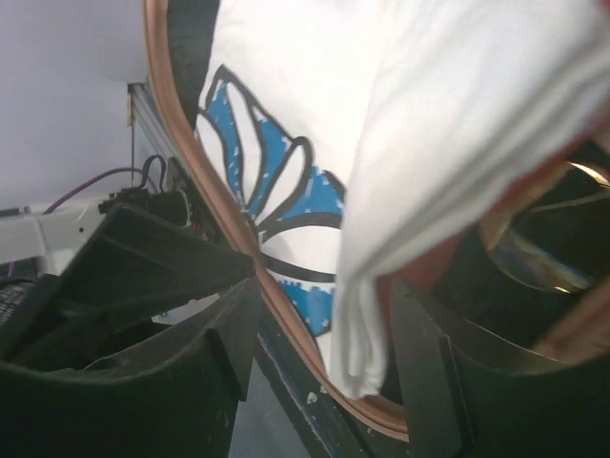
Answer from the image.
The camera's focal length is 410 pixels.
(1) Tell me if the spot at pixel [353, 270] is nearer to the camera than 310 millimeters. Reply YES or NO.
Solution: YES
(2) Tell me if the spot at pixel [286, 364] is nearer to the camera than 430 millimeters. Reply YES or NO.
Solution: NO
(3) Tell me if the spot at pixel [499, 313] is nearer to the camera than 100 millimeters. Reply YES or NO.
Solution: NO
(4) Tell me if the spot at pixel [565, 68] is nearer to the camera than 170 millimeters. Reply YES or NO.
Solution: YES
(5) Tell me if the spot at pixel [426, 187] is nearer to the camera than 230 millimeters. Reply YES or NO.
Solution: YES
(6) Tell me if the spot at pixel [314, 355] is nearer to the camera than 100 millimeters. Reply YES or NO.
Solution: NO
